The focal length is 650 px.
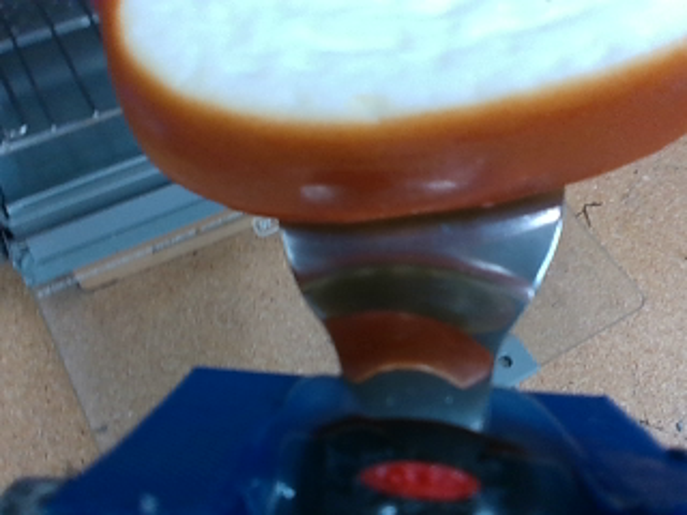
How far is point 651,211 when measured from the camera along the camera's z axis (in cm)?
46.1

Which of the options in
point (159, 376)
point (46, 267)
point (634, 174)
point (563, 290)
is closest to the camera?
point (46, 267)

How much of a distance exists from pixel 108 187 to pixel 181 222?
3.9 centimetres

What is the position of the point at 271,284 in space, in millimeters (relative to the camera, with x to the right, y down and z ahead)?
(-51, 17, 403)

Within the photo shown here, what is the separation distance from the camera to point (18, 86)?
0.292m

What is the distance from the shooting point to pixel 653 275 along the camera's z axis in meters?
0.437

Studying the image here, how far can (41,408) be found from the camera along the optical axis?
1.167 feet

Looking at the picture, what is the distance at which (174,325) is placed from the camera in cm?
38.5

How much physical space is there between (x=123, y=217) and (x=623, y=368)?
0.304 m

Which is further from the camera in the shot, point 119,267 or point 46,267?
point 119,267

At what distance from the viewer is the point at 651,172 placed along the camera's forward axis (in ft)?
1.566

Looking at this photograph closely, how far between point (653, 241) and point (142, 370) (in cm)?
34.0

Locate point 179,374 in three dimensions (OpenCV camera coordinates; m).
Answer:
(-0.099, 0.067, 0.372)

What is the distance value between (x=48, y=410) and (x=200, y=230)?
12.8 centimetres

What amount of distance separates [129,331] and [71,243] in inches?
2.92

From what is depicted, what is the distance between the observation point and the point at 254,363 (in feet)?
1.244

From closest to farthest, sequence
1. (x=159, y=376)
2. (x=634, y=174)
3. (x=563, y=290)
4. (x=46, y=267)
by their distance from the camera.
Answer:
(x=46, y=267) → (x=159, y=376) → (x=563, y=290) → (x=634, y=174)

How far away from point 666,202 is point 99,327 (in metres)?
0.384

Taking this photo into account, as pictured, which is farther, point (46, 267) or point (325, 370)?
point (325, 370)

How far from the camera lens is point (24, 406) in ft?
1.164

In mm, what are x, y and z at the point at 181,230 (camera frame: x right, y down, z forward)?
(-91, -13, 346)

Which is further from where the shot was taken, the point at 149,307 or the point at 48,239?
the point at 149,307

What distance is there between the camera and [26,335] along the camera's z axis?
0.372m
